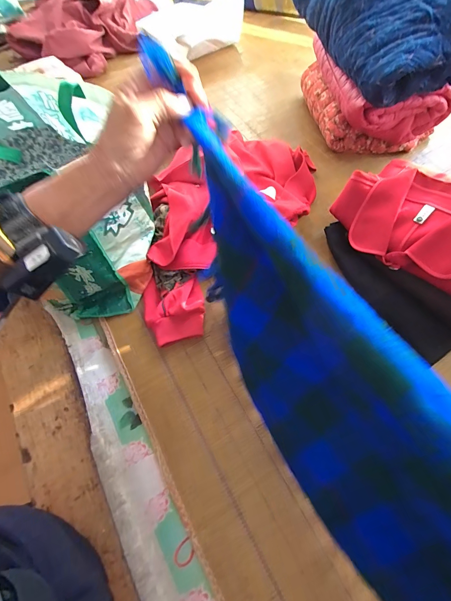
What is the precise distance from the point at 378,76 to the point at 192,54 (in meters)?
0.763

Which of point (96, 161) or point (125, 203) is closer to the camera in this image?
point (96, 161)

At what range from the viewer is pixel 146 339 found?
0.619 meters

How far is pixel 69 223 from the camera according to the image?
29.6cm

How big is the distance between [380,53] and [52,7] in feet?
3.619

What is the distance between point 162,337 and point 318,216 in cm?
45.4

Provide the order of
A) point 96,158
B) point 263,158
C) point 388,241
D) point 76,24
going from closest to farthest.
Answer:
point 96,158
point 388,241
point 263,158
point 76,24

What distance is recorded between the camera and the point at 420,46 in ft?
1.596

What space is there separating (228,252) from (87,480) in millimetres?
439

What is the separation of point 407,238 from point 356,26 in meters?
0.455

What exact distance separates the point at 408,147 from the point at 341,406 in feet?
2.477

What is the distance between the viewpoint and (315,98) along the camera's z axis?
794mm

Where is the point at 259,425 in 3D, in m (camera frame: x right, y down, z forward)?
(0.061, 0.210, 0.534)

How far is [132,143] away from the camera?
0.266 meters

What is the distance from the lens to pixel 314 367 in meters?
0.346

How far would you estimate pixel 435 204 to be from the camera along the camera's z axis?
1.638ft

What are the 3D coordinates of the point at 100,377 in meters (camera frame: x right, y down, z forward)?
(-0.228, 0.139, 0.598)

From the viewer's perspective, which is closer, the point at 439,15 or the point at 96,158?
the point at 96,158

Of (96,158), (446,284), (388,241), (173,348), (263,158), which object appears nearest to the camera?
(96,158)

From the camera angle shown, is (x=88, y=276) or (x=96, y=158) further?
(x=88, y=276)

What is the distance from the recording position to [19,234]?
28.5 cm

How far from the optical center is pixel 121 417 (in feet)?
1.866

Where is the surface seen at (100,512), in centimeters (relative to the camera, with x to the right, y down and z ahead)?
(-18.9, 32.3, 51.5)
